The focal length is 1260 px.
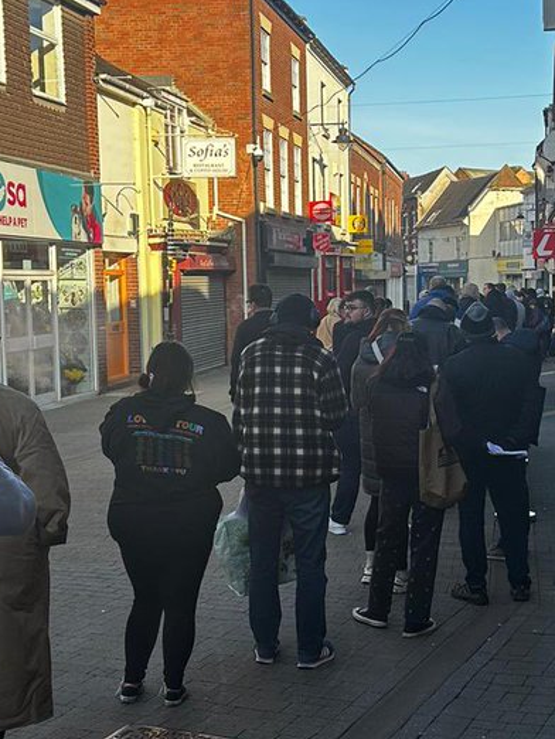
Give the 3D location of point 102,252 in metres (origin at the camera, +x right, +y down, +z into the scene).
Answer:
(-3.03, -2.04, 22.31)

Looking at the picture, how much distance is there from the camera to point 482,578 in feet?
24.9

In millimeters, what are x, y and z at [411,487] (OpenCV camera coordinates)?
(740, 651, 6917)

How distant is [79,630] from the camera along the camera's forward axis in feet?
23.8

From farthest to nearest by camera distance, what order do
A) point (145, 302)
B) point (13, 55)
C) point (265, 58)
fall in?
point (265, 58)
point (145, 302)
point (13, 55)

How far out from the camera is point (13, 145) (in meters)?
18.2

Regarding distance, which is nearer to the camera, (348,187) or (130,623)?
(130,623)

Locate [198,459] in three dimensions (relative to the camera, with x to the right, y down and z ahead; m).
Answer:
(-0.35, 0.40, 5.71)

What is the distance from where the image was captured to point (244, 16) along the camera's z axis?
32270mm

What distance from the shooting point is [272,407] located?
20.5 feet

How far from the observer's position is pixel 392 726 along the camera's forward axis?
18.1ft

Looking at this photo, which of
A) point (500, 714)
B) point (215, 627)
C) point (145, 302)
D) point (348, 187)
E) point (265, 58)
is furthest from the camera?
point (348, 187)

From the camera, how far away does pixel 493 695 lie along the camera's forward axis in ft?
19.2

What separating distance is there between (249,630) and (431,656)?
114cm

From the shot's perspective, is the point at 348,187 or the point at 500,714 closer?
the point at 500,714

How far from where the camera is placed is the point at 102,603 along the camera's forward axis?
311 inches

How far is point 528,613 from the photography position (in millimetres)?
7289

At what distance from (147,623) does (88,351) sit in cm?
1591

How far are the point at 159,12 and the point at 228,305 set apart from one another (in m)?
7.76

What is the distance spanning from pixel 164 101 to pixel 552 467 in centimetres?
1507

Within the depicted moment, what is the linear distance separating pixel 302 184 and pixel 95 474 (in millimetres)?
27934

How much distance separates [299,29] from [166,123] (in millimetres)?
15011

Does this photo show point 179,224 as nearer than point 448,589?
No
